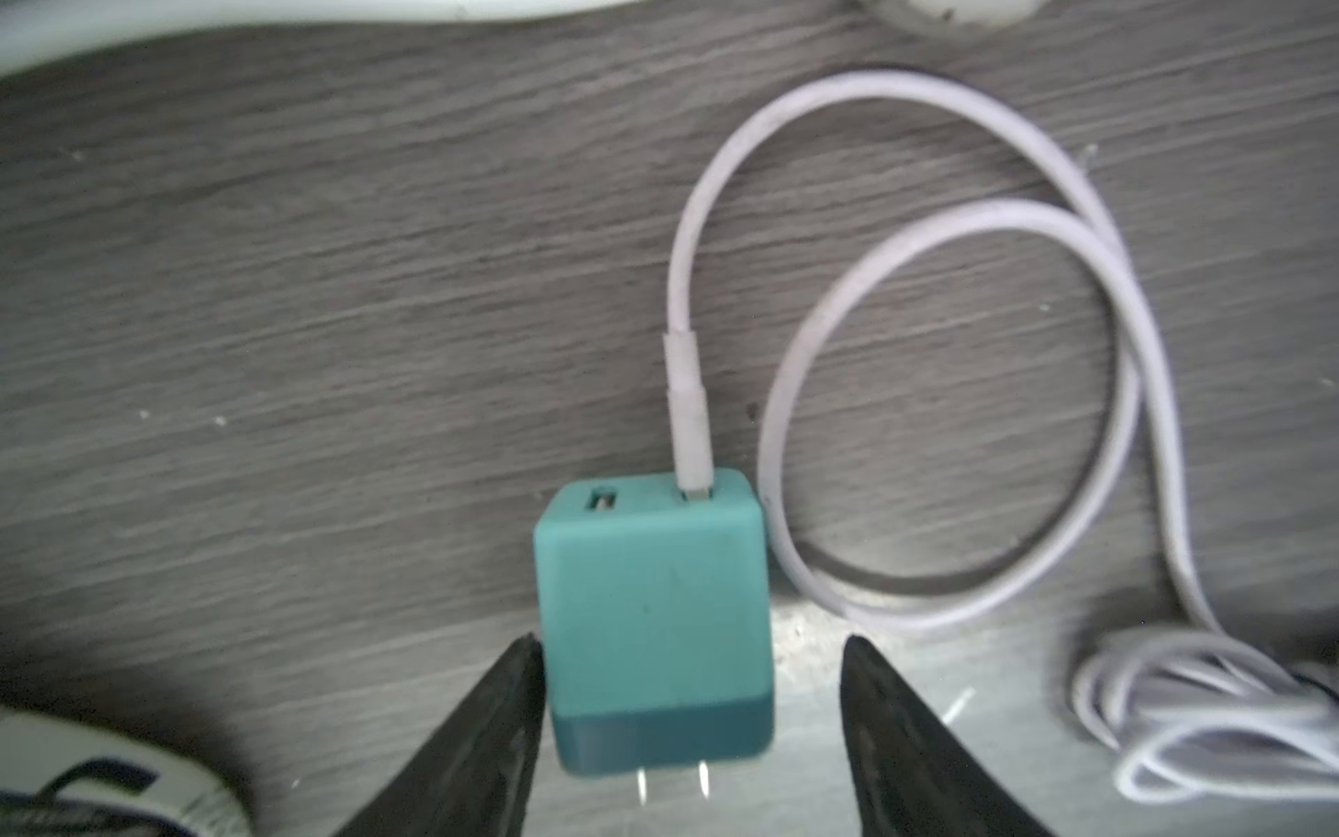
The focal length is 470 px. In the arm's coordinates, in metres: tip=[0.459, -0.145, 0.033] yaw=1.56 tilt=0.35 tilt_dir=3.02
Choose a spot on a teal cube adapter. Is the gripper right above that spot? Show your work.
Teal cube adapter: at (651, 616)
Spot straight below the gripper: (682, 667)
Gap right in the picture ≈ -0.005 m
Gap up in the picture ≈ 0.022 m
Picture right, in the arm's axes = (cos(yaw), sin(yaw)) = (cos(1.56), sin(1.56)) = (0.011, 1.000)
Picture up, in the arm's axes = (-sin(yaw), cos(yaw)) = (-1.000, 0.011)
Move = gap right × picture right + gap up × picture up = -0.005 × (0.011, 1.000) + 0.022 × (-1.000, 0.011) = (-0.022, -0.005) m
New position = tip + move = (0.459, -0.145) + (-0.022, -0.005) = (0.437, -0.150) m
Distance to move = √((-0.022)² + (-0.005)²) = 0.023 m
Lined up (within 0.02 m)? 0.023 ≥ 0.02, so no
